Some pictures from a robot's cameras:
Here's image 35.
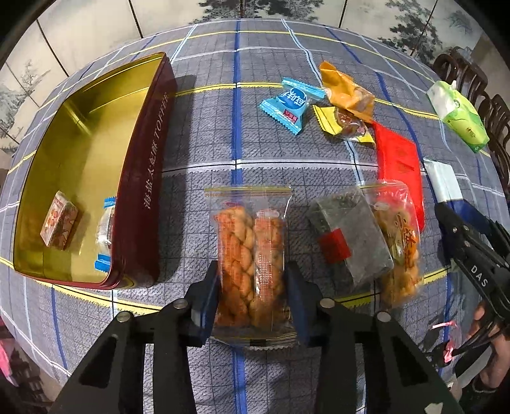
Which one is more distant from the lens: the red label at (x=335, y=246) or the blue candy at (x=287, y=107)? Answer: The blue candy.
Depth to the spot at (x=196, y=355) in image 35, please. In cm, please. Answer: 10 cm.
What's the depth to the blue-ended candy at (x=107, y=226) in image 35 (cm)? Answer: 11 cm.
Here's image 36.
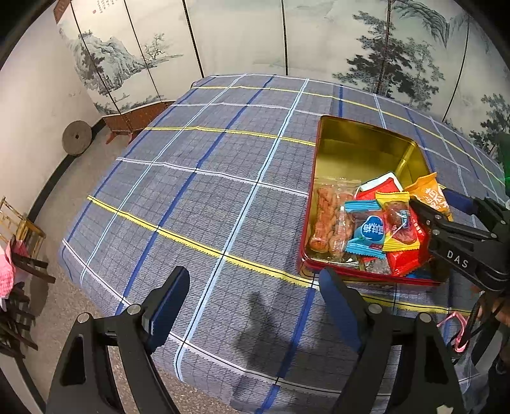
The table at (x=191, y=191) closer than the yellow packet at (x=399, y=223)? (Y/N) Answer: N.
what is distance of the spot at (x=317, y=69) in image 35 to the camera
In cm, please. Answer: 20 cm.
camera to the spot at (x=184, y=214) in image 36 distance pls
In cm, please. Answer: 25 cm.
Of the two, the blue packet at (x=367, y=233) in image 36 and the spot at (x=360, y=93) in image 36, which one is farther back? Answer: The spot at (x=360, y=93) in image 36.
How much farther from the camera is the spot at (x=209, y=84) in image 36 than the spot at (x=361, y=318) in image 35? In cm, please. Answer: 43 cm.
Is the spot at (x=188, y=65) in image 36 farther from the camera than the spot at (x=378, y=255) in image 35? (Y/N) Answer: Y.
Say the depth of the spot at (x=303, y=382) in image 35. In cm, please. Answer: 10 cm.
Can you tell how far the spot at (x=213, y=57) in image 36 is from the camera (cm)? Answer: 81 cm.
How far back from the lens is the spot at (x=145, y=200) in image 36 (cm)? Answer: 27 cm.
